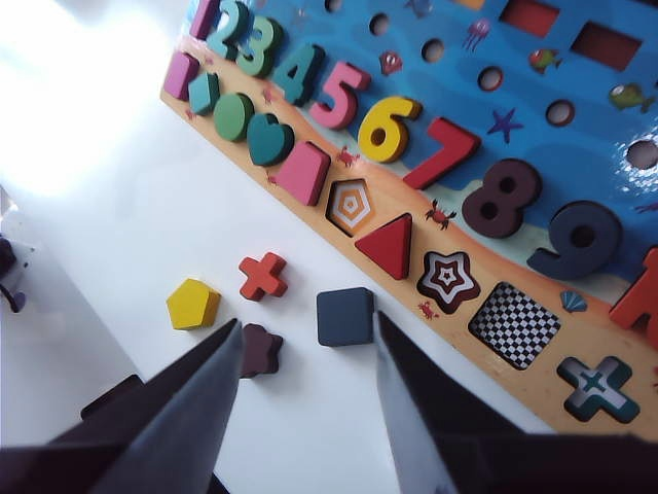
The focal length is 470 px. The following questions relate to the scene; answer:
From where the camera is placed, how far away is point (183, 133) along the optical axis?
14.17 inches

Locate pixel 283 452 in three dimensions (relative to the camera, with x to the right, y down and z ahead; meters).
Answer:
(-0.031, 0.123, 0.280)

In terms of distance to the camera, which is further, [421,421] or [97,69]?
[97,69]

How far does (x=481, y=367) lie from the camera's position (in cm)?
24.3

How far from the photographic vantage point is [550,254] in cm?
22.0

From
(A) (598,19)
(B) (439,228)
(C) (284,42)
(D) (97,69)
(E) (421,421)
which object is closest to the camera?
(E) (421,421)

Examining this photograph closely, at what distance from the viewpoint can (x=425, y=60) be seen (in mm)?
248

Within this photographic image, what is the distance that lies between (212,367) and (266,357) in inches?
7.12

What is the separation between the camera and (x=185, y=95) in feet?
1.16

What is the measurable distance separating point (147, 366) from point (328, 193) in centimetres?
18.5

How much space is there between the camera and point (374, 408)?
0.26 metres

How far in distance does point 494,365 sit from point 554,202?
87 millimetres

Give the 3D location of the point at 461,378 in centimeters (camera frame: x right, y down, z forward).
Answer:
(6.7, 7.1, 24.9)

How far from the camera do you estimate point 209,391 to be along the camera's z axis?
103 millimetres

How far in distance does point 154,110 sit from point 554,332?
1.078ft

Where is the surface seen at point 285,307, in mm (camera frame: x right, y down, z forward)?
(-32, 40, 300)

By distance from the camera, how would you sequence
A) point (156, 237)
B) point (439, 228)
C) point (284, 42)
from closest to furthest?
point (439, 228)
point (284, 42)
point (156, 237)

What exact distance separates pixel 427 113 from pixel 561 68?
0.07 meters

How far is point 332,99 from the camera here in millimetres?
276

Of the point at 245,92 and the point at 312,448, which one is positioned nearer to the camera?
the point at 312,448

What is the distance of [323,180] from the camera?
286 millimetres

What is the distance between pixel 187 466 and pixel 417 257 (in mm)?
186

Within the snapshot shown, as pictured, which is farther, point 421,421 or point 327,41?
point 327,41
